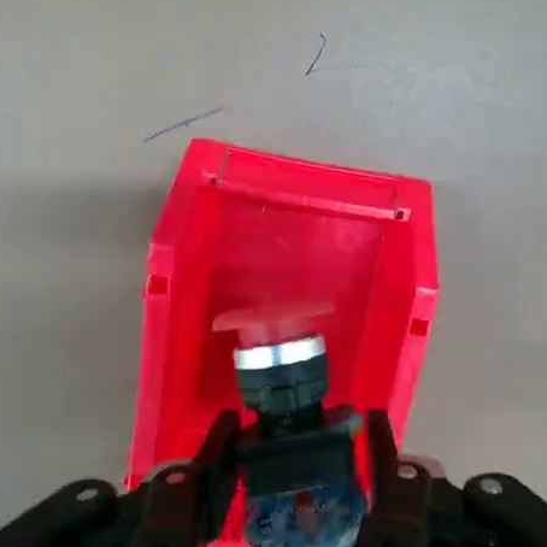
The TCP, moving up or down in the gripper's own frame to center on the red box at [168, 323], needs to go 2.7 cm up.
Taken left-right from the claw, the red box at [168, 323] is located 5.7 cm to the left.
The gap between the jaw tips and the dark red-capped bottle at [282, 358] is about 3.4 cm.
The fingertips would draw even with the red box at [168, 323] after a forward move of 3.4 cm.
